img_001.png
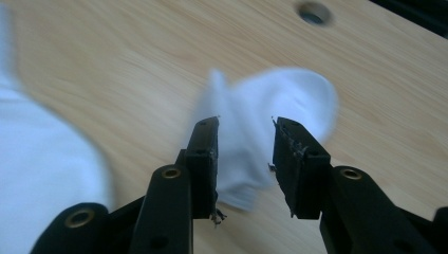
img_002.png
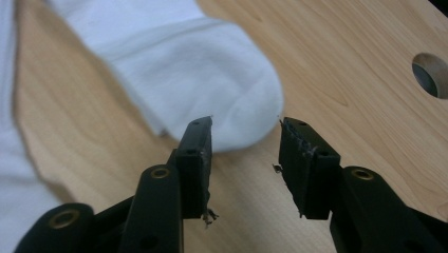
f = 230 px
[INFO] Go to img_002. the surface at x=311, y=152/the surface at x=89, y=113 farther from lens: The surface at x=89, y=113
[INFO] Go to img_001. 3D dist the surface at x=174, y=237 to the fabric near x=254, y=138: 6.1 inches
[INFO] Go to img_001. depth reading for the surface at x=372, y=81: 9.9 inches
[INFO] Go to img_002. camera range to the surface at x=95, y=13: 6.2 inches
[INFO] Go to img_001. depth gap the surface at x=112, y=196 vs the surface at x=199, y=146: 3.3 inches
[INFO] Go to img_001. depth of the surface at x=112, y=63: 8.5 inches
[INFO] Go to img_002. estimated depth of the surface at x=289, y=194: 5.9 inches
